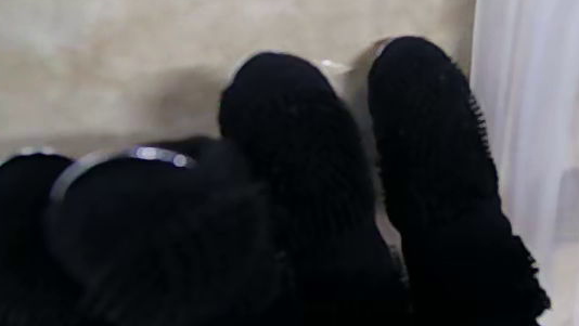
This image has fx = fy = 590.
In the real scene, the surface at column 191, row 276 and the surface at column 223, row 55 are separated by 4 cm, point to point.
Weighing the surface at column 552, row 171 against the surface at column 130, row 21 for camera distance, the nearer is the surface at column 130, row 21.
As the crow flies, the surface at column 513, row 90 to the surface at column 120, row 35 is 7 cm.
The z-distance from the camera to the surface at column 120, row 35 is 10 cm.
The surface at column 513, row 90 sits 11 cm from the camera.
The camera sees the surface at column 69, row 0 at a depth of 9 cm.
